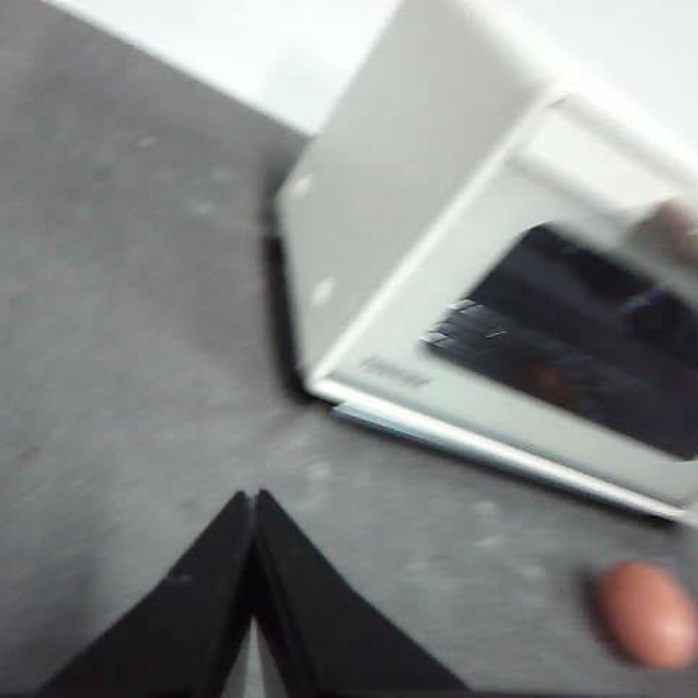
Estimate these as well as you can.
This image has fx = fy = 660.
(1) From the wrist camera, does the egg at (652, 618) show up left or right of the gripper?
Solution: Hmm, right.
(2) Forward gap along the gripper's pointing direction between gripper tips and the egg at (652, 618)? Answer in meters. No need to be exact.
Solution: 0.18 m in the pointing direction.
